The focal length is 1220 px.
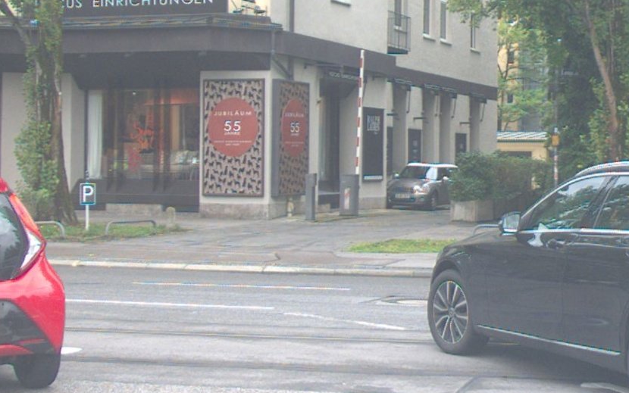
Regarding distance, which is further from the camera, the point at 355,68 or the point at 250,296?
the point at 355,68

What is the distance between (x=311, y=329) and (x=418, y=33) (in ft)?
104

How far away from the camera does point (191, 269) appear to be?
1989 cm

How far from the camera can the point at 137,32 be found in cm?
3062

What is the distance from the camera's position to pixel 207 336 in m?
10.9

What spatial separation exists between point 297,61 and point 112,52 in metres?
4.53

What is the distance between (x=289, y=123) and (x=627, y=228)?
23.4 metres

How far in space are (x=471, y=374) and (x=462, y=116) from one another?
38326mm

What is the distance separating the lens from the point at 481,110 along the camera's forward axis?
160 feet

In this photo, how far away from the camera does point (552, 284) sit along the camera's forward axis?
27.3 ft

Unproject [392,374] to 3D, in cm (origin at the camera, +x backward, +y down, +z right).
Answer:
(-890, 123, 56)

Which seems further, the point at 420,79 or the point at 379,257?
the point at 420,79

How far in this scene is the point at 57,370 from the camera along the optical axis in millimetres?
8438

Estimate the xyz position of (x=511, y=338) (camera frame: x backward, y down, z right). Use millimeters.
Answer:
(-8966, 1004, 1449)

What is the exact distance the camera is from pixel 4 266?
26.0 ft

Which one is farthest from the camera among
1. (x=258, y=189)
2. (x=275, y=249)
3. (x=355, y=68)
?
(x=355, y=68)

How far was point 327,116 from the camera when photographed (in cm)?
3503

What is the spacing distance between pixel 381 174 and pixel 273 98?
7.00 meters

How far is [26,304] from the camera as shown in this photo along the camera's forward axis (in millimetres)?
7906

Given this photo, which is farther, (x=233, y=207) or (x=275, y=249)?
(x=233, y=207)

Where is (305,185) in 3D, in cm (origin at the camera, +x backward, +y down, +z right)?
(-3171, -26, -21)

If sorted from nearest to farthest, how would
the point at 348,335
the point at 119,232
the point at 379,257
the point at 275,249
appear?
1. the point at 348,335
2. the point at 379,257
3. the point at 275,249
4. the point at 119,232

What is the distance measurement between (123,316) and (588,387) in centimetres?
543
